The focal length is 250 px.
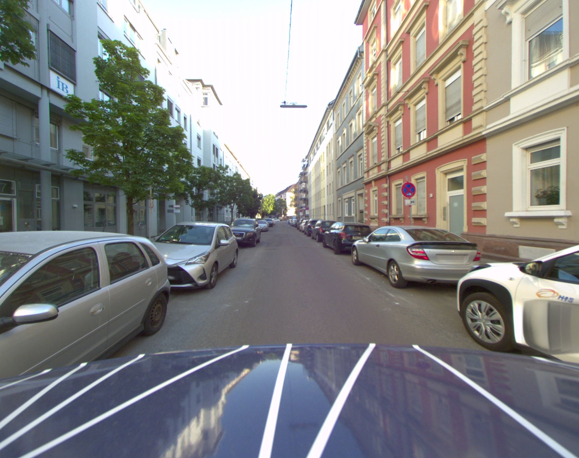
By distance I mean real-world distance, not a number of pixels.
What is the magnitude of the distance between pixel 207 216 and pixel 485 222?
98.9ft

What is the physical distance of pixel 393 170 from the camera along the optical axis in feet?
47.5

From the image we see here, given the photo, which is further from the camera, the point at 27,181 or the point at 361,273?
the point at 27,181

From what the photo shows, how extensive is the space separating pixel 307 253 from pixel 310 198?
4634 cm

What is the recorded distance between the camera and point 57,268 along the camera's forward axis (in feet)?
7.19

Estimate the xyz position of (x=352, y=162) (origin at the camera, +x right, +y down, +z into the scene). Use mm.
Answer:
(6067, -6331, 23306)

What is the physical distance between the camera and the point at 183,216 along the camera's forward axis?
27634 mm

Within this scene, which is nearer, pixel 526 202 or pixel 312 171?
pixel 526 202

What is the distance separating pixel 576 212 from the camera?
5.63 meters

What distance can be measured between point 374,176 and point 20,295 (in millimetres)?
17523

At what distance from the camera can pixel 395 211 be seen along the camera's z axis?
48.3ft

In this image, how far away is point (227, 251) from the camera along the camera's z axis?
709 cm

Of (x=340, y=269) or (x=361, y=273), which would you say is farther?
(x=340, y=269)

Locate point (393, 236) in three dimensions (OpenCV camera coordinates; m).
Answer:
(2.56, 0.17, 6.01)

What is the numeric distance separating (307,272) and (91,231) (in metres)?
12.4

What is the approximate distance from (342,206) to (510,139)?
65.7 ft

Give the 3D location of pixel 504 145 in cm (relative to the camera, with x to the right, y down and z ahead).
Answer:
(652, -252, 732)

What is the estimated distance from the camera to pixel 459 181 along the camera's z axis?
410 inches

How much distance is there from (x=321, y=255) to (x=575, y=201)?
7.78 meters

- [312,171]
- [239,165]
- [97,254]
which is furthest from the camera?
[239,165]

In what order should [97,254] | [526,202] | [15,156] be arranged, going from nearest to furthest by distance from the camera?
[97,254]
[526,202]
[15,156]

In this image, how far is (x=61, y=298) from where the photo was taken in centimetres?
227

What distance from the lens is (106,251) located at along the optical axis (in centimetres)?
287
